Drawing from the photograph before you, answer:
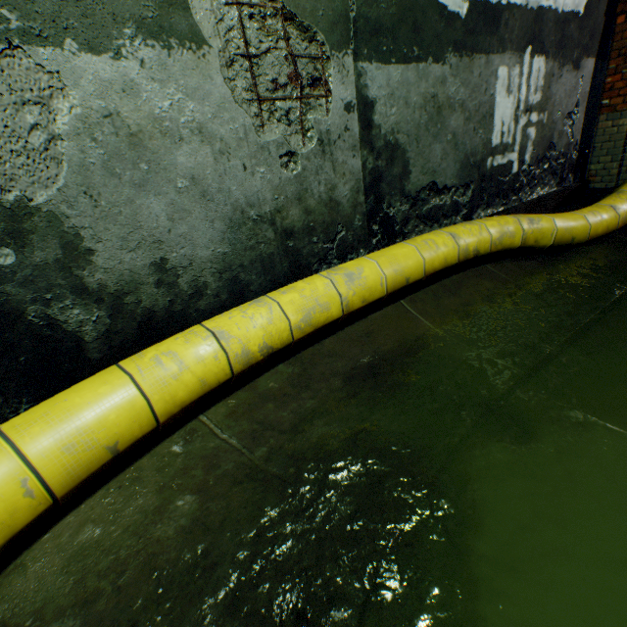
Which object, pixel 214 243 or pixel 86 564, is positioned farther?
pixel 214 243

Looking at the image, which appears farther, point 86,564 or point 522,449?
point 522,449

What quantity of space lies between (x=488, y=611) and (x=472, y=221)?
122 inches

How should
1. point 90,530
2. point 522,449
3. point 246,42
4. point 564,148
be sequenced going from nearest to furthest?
point 90,530 → point 522,449 → point 246,42 → point 564,148

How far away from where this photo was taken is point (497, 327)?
8.63 ft

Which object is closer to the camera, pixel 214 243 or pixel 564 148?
pixel 214 243

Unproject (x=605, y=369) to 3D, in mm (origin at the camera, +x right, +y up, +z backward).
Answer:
(2051, -395, -2199)

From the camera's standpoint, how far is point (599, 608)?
3.74 ft

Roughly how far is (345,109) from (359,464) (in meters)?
2.55

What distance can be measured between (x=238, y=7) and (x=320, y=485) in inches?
108

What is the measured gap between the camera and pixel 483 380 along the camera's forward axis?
6.95ft

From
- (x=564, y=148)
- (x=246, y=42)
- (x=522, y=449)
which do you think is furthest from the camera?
(x=564, y=148)

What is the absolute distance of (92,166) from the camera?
5.10 ft

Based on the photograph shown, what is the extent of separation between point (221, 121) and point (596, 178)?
19.1 ft

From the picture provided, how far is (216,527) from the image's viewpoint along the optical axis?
57.1 inches

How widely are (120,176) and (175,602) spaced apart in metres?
1.96

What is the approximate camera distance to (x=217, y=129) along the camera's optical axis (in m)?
1.95

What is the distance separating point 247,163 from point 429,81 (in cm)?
198

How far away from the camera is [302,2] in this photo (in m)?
2.06

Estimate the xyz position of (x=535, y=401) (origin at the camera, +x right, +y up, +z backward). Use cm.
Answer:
(145, -57, -205)

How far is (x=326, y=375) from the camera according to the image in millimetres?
2232

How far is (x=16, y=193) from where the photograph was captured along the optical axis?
4.47 ft

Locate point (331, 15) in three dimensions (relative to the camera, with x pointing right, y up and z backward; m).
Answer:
(0.13, 2.09, -2.19)
